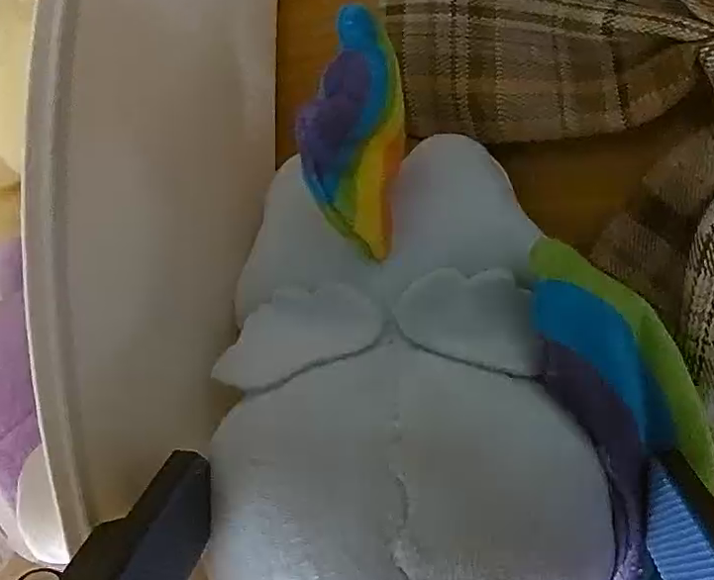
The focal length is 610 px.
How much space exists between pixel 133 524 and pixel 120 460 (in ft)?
0.064

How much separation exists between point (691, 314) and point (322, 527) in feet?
0.270

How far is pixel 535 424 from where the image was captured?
0.098 meters

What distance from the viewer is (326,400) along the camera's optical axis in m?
0.106

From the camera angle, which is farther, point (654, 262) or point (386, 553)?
point (654, 262)

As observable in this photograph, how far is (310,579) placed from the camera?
9.5cm

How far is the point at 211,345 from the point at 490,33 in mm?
93

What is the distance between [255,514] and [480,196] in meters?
0.074

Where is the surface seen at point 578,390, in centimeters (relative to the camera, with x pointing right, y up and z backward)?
(3.8, -1.8, -9.9)

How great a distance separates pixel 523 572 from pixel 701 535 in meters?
0.030

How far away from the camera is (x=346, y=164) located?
0.367 feet

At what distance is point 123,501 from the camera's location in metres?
0.106

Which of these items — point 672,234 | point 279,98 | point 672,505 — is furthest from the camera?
point 279,98

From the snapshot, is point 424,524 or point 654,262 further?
point 654,262

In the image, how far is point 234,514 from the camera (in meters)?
0.104

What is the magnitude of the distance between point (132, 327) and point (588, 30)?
11.2cm

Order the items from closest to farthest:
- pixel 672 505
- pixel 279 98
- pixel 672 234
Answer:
pixel 672 505 → pixel 672 234 → pixel 279 98

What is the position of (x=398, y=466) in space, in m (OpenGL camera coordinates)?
(0.007, -0.029, -0.098)

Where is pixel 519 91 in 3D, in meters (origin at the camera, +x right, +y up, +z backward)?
(0.035, 0.044, -0.126)

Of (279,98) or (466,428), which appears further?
(279,98)

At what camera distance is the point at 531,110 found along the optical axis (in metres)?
0.126

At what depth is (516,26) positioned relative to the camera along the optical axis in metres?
0.122

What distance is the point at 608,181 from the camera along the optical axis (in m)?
0.132
